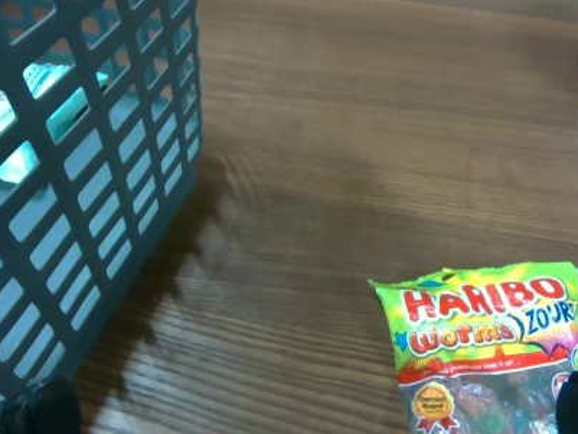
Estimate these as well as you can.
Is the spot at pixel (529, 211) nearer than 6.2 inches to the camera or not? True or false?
false
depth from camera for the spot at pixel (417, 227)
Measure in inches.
15.0 inches
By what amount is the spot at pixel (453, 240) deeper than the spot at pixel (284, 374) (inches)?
2.6 inches
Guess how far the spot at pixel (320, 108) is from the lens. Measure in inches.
18.9 inches
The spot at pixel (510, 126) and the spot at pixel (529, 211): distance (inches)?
4.5 inches
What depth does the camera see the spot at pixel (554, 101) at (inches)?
19.1 inches
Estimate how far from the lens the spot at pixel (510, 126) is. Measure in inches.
18.1 inches
